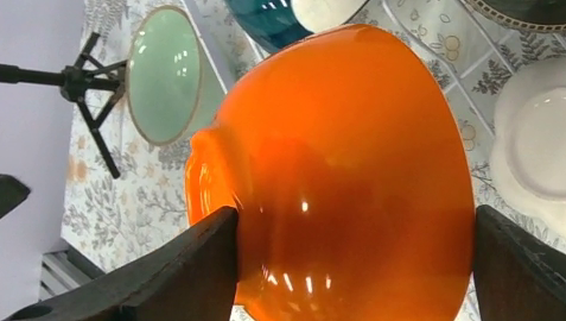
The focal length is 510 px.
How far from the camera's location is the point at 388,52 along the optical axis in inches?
5.71

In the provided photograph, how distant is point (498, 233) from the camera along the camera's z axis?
112 millimetres

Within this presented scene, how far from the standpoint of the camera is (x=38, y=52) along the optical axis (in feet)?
2.46

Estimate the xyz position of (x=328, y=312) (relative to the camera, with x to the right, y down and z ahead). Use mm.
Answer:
(12, 39, 131)

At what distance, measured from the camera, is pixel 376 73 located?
0.14m

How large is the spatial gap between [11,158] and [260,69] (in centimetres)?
70.2

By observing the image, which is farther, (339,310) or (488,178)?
(488,178)

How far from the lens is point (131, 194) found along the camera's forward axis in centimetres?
62.9

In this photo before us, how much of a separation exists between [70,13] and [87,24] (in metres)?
0.07

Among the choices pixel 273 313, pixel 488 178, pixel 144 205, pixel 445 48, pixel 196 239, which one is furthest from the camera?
pixel 144 205

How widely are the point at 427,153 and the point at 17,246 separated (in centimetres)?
79.1

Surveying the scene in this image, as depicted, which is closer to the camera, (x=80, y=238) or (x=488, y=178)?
(x=488, y=178)

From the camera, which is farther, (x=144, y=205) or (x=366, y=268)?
(x=144, y=205)

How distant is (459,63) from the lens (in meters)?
0.32

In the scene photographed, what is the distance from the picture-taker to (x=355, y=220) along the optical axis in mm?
127

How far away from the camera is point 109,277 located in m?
0.10

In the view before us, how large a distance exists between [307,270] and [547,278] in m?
0.06

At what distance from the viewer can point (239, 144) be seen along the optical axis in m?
0.14

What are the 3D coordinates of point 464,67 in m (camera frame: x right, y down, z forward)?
(0.117, -0.060, 0.317)

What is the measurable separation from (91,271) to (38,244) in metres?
0.15

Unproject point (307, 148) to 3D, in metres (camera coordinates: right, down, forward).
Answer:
(0.007, -0.003, 0.132)

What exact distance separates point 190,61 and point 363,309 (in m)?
0.39

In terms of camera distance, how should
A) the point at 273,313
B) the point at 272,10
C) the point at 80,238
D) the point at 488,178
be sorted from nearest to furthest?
the point at 273,313 → the point at 272,10 → the point at 488,178 → the point at 80,238
